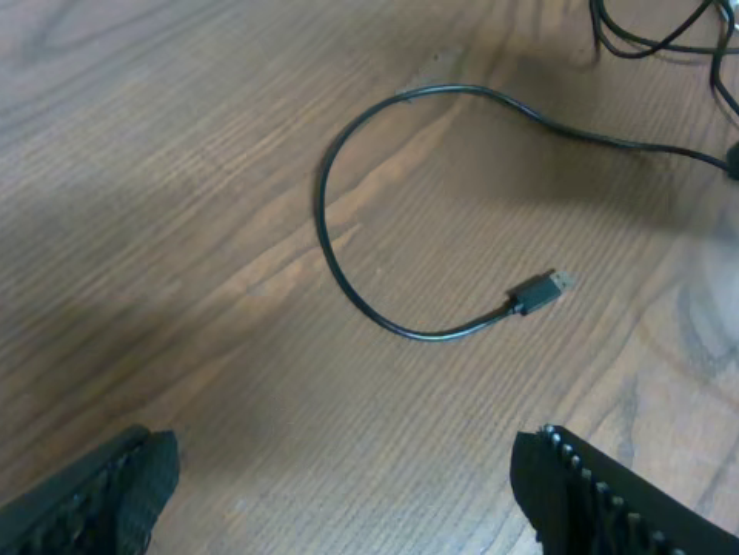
The z-distance from the camera to the spot at pixel 444,221 is 319 mm.
In this image, the depth of the spot at pixel 413,429 is roughly 260 mm.
The photo places the spot at pixel 137,290 at a depth of 266 mm.
From where the picture was taken, the spot at pixel 416,407 is about 265 mm away.
The camera sees the spot at pixel 194,384 at a depth of 251 mm.
